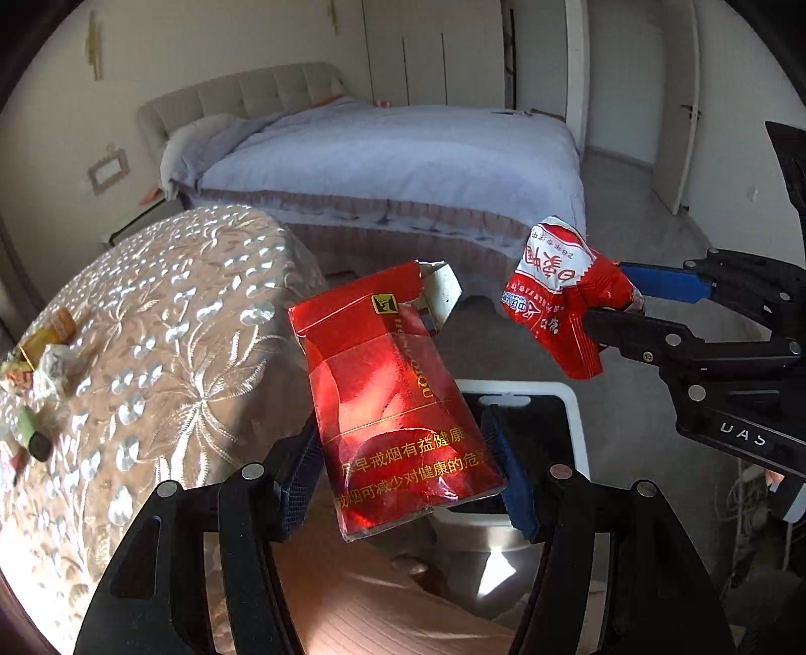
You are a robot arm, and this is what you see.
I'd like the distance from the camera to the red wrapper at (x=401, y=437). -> ~3.3 in.
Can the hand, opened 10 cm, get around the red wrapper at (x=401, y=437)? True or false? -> True.
